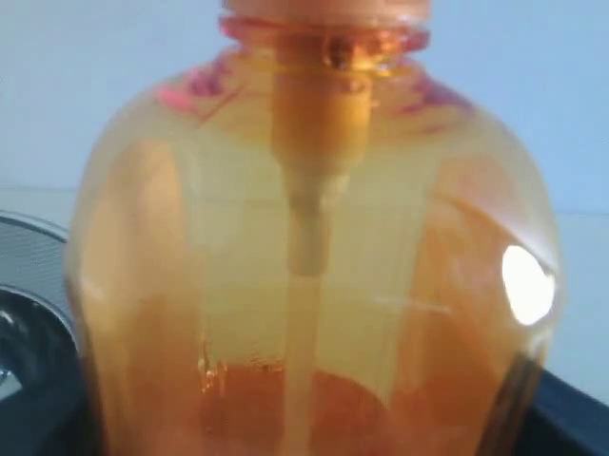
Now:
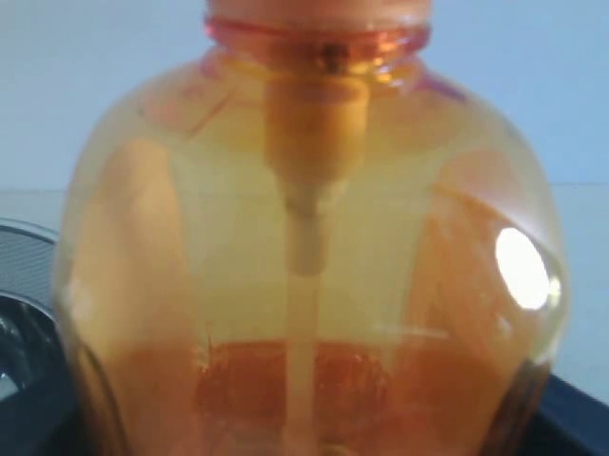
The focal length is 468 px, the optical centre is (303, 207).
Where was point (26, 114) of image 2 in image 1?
[41, 111]
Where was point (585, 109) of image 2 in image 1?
[591, 143]
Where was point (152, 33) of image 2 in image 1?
[172, 41]
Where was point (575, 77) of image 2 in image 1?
[583, 111]
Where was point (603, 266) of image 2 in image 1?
[603, 299]
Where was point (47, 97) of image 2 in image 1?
[63, 96]
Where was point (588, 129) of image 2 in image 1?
[593, 163]
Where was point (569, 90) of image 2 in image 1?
[577, 124]
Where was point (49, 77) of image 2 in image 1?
[68, 77]
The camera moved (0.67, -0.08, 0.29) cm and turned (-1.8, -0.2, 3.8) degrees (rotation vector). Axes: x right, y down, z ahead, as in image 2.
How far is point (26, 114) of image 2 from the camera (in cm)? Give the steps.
In image 1: (41, 111)
Lens distortion: small
With the camera's turn undone = (41, 111) rotated by (1.8, 0.2, -3.8) degrees = (35, 113)
Shift in x = 35 - 26 = 9 px, too small to triangulate
Depth by eye ≈ 41.6 cm
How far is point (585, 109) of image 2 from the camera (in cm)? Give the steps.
In image 1: (591, 143)
Lens distortion: small
With the camera's turn undone = (591, 143) rotated by (1.8, 0.2, -3.8) degrees = (589, 109)
Shift in x = 589 - 585 = 4 px, too small to triangulate
Depth by eye ≈ 48.2 cm
